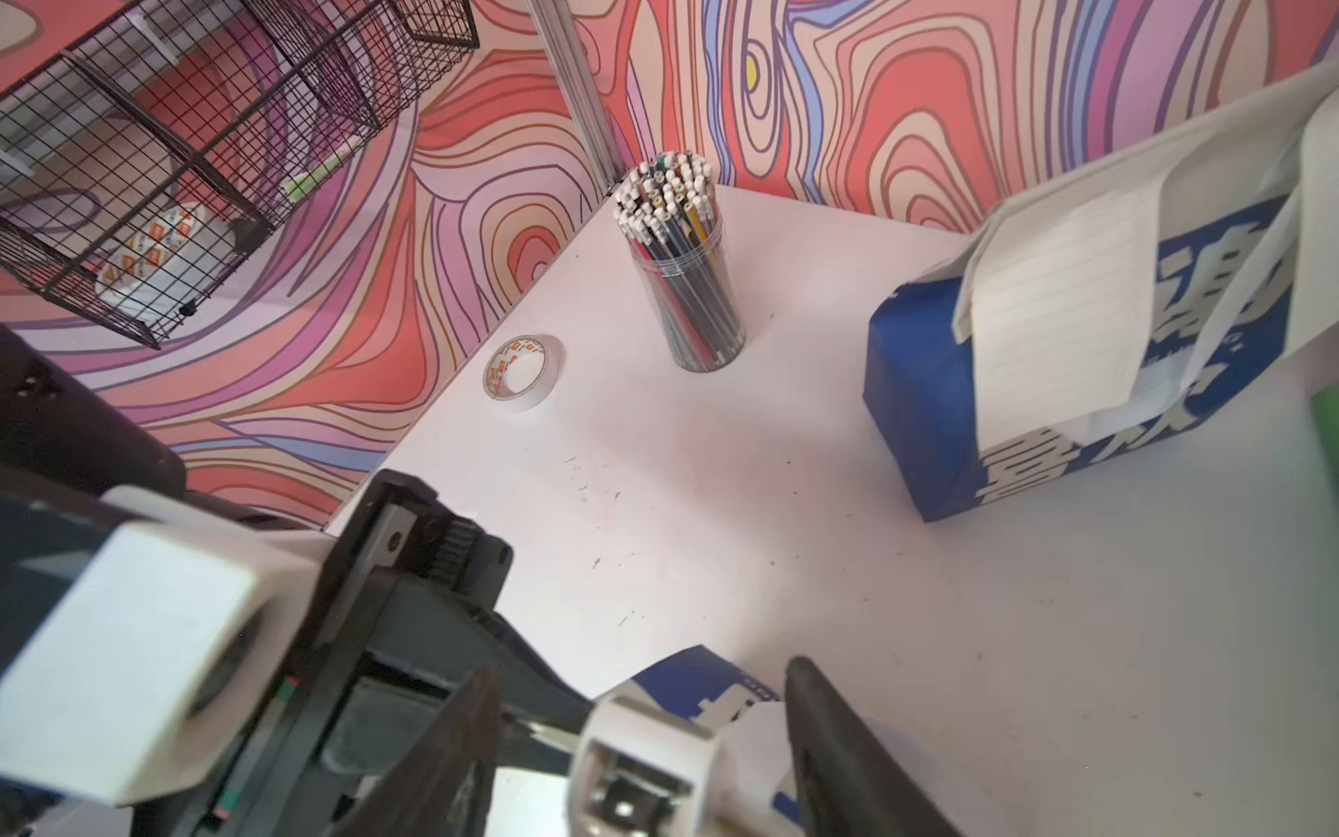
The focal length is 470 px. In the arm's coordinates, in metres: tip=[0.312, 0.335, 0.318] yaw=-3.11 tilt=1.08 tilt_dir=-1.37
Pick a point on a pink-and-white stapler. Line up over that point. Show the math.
Pink-and-white stapler: pixel (644, 759)
Where the gripper would land: (671, 694)
Gap right in the picture ~ -0.005 m
Gap up in the picture ~ -0.012 m
Picture right, in the arm's axes = (cos(yaw), sin(yaw)) = (cos(-3.11), sin(-3.11)) = (-1.000, -0.032)
Picture up, in the arm's axes = (-sin(yaw), cos(yaw)) = (0.032, -1.000)
Move = gap right * picture right + gap up * picture up = -0.005 * (-1.000, -0.032) + (-0.012) * (0.032, -1.000) = (0.005, 0.012) m
New position = tip + move = (0.312, 0.335) + (0.005, 0.012) = (0.317, 0.347) m
Distance to move = sqrt(0.005**2 + 0.012**2) = 0.013 m
Lined up already (within 0.02 m)? 0.013 < 0.02, so yes
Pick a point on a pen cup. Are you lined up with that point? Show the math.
Pen cup: pixel (685, 288)
Where the gripper would land: (671, 694)
Gap right in the picture ~ -0.023 m (measured parallel to the ground, though from here the point appears right of the landing spot)
Gap up in the picture ~ 0.307 m
Picture right, in the arm's axes = (cos(yaw), sin(yaw)) = (cos(-3.11), sin(-3.11)) = (-1.000, -0.032)
Picture up, in the arm's axes = (-sin(yaw), cos(yaw)) = (0.032, -1.000)
Move = gap right * picture right + gap up * picture up = -0.023 * (-1.000, -0.032) + 0.307 * (0.032, -1.000) = (0.033, -0.306) m
New position = tip + move = (0.312, 0.335) + (0.033, -0.306) = (0.345, 0.029) m
Distance to move = sqrt(0.033**2 + (-0.306)**2) = 0.308 m
Lined up (within 0.02 m)? 0.308 >= 0.02, so no
